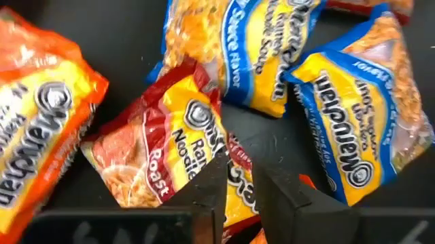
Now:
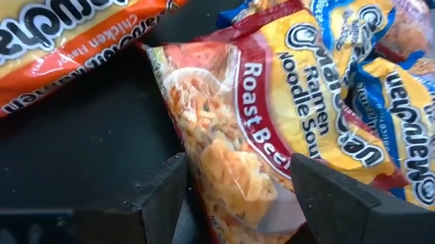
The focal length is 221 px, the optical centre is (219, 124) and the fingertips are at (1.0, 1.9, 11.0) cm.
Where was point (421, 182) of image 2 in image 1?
[352, 172]
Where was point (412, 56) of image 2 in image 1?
[375, 12]
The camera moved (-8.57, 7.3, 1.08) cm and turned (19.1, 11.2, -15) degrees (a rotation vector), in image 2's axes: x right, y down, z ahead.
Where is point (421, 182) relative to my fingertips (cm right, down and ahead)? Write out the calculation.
Same point in image 1: (352, 172)
Lens distortion: small
Without the rotation = (352, 172) rotated by (-19.1, -11.2, 15) degrees = (288, 281)
Disparity in x = 288 - 421 = -133 px
Pixels from centre = 288 - 219 = 69 px
Depth = (focal length · move right - pixels from centre · move ahead) / disparity = (221 · (-8.57) - 69 · 1.08) / (-133) = (-1893.97 - 74.52) / (-133) = -1968.49 / (-133) = 14.8 cm
Right of the camera ≈ 13.7 cm
Down from the camera ≈ 4.0 cm
Offset = (right, down, depth) - fingertips = (13.7, 4.0, 14.8) - (1.0, 1.9, 11.0) = (12.7, 2.1, 3.8) cm
Between the fingers? no
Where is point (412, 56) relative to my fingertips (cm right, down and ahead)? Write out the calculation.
Same point in image 1: (375, 12)
Lens distortion: small
Without the rotation = (375, 12) rotated by (-19.1, -11.2, 15) degrees = (320, 130)
Disparity in x = 320 - 412 = -92 px
Pixels from centre = 320 - 219 = 101 px
Depth = (focal length · move right - pixels from centre · move ahead) / disparity = (221 · (-8.57) - 101 · 1.08) / (-92) = (-1893.97 - 109.08) / (-92) = -2003.05 / (-92) = 21.8 cm
Right of the camera ≈ 19.3 cm
Down from the camera ≈ -6.7 cm
Offset = (right, down, depth) - fingertips = (19.3, -6.7, 21.8) - (1.0, 1.9, 11.0) = (18.3, -8.6, 10.8) cm
Between the fingers? no
